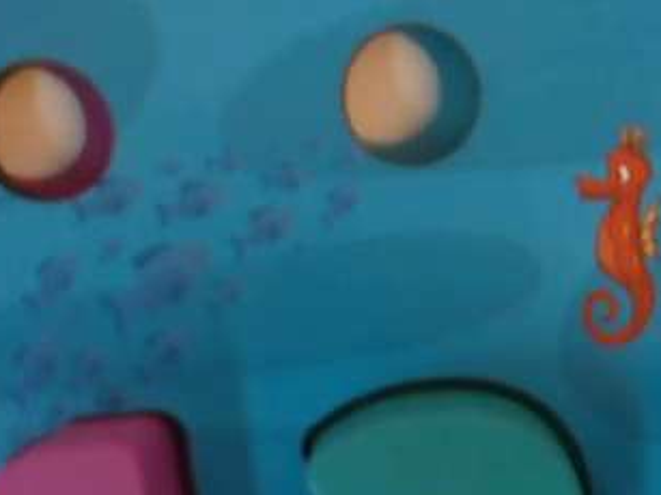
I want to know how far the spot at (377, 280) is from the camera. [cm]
Around 12 centimetres.
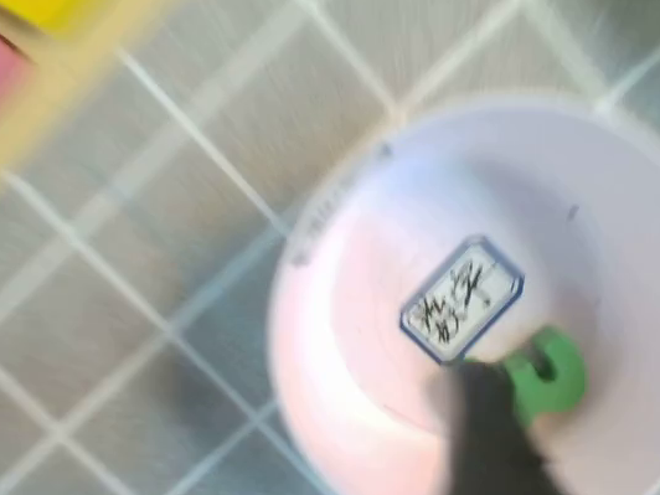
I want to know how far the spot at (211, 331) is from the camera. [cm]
Around 24 centimetres.
